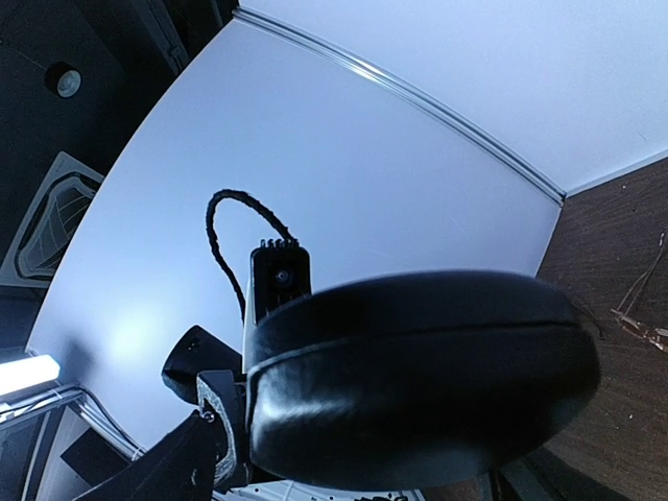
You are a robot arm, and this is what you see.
[INFO] sensor-to-case @ (418,377) distance: 5 cm.
[INFO] point (647,234) z distance from camera: 39 cm.
[INFO] point (497,265) camera distance: 73 cm.
[INFO] camera range to point (266,179): 72 cm.
[INFO] point (457,223) camera depth: 74 cm.
[INFO] point (634,390) depth value: 29 cm.
[INFO] straight-line distance the case @ (418,377) to point (602,232): 65 cm.
[INFO] point (602,232) depth from viewpoint: 51 cm.
